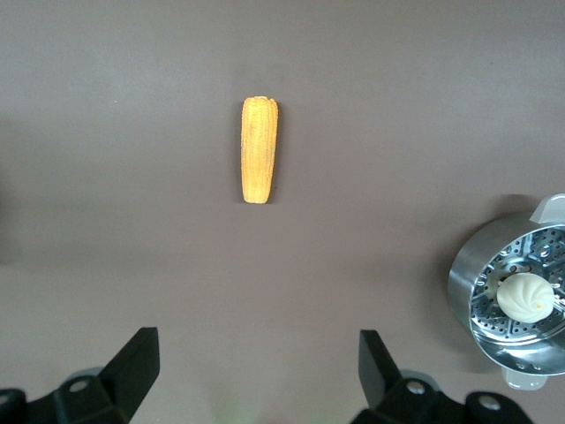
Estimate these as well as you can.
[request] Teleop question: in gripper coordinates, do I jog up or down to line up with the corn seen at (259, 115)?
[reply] up
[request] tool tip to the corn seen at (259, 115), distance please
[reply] 37.0 centimeters
